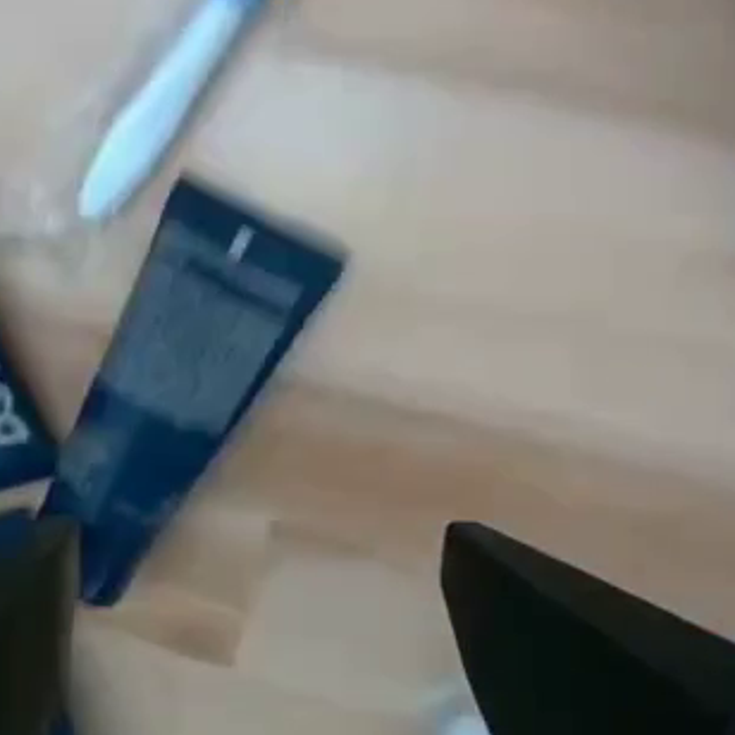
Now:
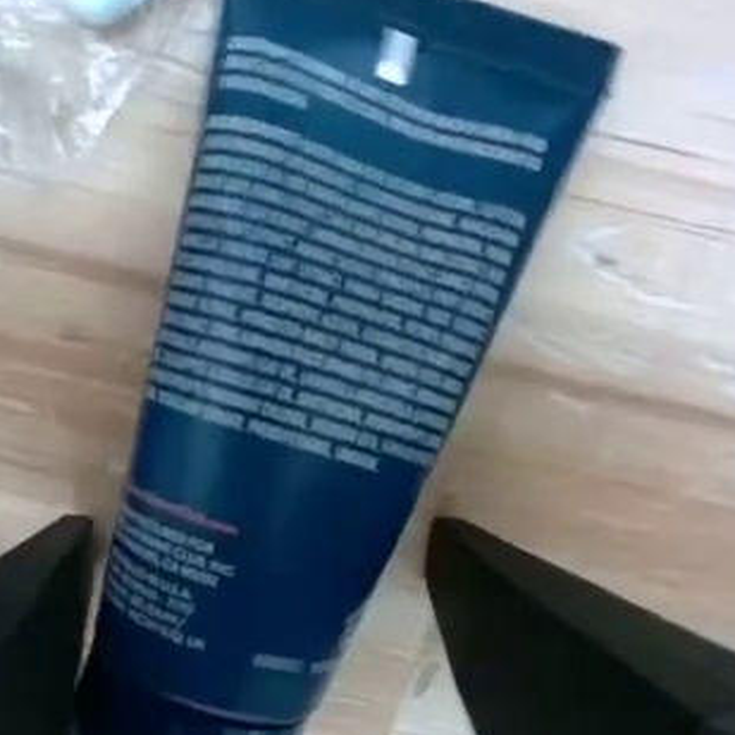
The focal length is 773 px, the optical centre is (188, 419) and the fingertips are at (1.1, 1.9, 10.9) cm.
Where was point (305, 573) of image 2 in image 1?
[161, 470]
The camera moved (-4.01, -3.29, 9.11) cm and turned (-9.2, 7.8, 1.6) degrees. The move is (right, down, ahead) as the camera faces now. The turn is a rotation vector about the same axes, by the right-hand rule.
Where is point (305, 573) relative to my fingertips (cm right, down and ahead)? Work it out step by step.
In image 1: (161, 470)
Lens distortion: small
Without the rotation = (161, 470) rotated by (9.2, -7.8, -1.6) degrees = (54, 347)
Parallax in x = 54 − 305 = -251 px
Pixels from centre = 54 − 188 = -134 px
Depth = (focal length × move right − pixels from centre × move ahead) / parallax = (773 × (-4.01) − (-134) × 9.11) / (-251) = (-3099.73 − (-1220.74)) / (-251) = -1878.99 / (-251) = 7.5 cm
Right of the camera = (x − centre x) × depth / focal length = (305 − 188) × 7.5 / 773 = 1.1 cm
Down from the camera = (y − centre y) × depth / focal length = (573 − 419) × 7.5 / 773 = 1.5 cm
Offset = (right, down, depth) − fingertips = (1.1, 1.5, 7.5) − (1.1, 1.9, 10.9) = (0.0, -0.4, -3.4) cm
Would closing now pinch that exact spot? maybe
